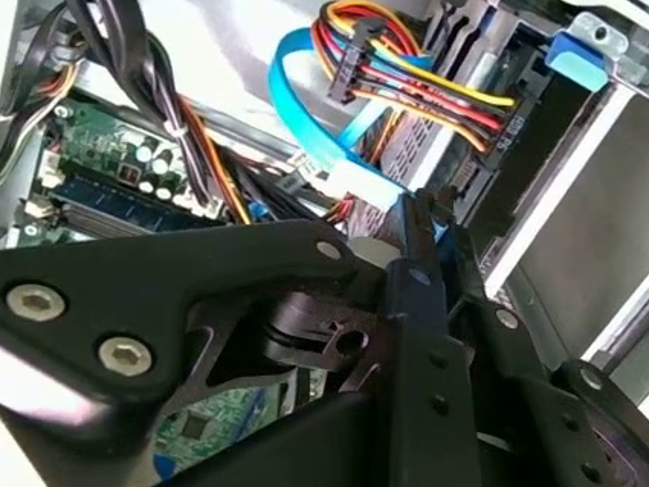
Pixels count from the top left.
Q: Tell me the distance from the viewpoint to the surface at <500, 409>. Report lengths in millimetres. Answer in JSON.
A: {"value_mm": 99}
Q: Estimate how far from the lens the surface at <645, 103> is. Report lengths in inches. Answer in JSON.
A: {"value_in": 10.1}
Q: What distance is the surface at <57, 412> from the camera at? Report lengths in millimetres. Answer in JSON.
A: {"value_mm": 67}
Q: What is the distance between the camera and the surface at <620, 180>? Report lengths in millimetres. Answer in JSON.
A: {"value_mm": 253}
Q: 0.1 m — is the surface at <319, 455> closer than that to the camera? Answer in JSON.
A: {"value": true}
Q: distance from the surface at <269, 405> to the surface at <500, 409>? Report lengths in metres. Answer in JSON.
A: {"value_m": 0.289}
